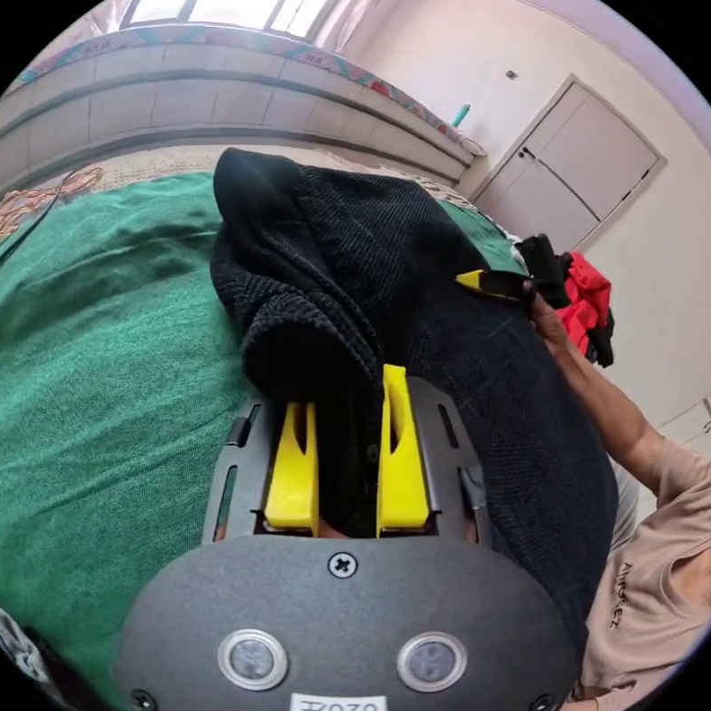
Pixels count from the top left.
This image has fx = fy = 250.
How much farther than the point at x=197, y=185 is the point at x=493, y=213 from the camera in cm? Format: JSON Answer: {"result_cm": 220.0}
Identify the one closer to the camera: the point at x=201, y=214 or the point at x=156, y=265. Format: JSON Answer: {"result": "point at x=156, y=265"}
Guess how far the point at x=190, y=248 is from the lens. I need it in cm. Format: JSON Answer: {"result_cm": 25.5}
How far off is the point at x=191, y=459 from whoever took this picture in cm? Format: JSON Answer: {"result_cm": 15.2}
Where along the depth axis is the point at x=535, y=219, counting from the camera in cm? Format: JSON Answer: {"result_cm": 218.5}
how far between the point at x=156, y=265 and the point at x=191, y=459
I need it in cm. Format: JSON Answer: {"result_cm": 22.3}
